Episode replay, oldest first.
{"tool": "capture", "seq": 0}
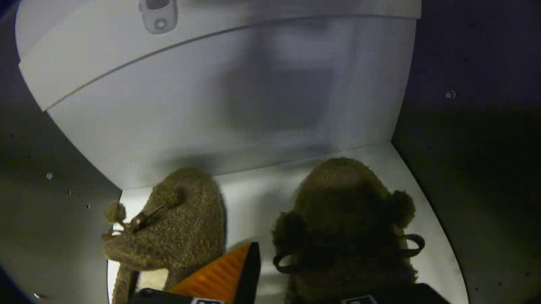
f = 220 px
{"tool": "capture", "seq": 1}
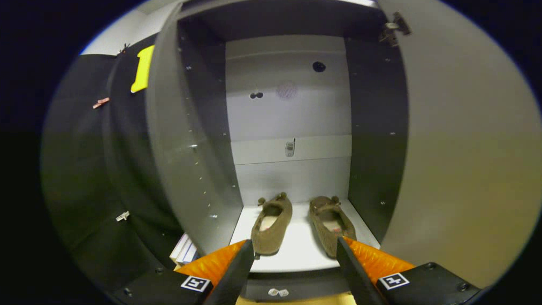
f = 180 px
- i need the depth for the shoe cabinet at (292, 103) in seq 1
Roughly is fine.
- ~18 inches
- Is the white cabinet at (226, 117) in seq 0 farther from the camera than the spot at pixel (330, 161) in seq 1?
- No
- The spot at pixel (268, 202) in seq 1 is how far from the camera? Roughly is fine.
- ~16 inches
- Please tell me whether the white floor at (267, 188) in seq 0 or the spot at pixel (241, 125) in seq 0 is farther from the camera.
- The white floor at (267, 188) in seq 0
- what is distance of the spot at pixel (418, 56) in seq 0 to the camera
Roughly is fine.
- ~5 inches
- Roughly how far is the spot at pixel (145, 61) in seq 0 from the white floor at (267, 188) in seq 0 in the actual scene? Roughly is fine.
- ~7 inches
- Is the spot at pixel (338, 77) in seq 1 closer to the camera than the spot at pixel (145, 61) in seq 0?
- No
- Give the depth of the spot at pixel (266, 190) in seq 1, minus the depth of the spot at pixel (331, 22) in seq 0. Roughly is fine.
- 17 inches
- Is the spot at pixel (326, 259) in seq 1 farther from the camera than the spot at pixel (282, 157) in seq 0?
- Yes
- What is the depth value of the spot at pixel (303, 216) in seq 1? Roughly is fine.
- ~18 inches
